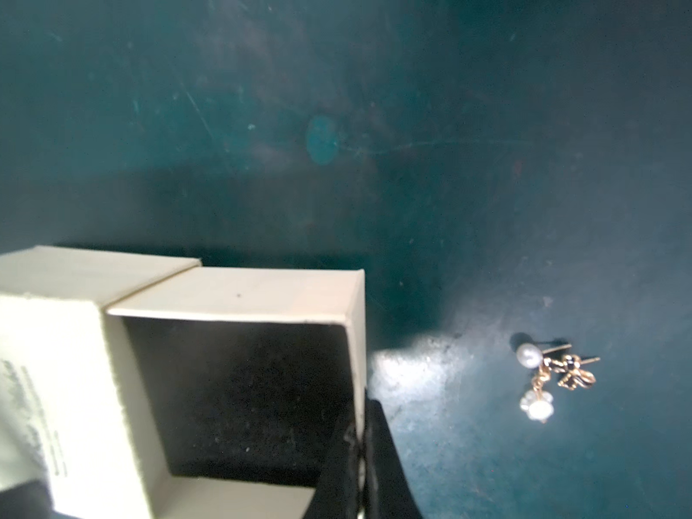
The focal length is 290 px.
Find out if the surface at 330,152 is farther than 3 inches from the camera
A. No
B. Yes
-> B.
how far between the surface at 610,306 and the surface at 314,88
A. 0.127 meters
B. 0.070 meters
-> A.
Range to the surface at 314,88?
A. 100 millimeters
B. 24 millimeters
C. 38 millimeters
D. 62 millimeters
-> A.
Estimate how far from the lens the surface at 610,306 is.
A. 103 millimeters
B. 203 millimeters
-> A.
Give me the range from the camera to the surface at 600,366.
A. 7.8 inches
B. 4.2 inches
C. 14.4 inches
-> B.
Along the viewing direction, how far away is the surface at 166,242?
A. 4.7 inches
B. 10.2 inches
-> A.
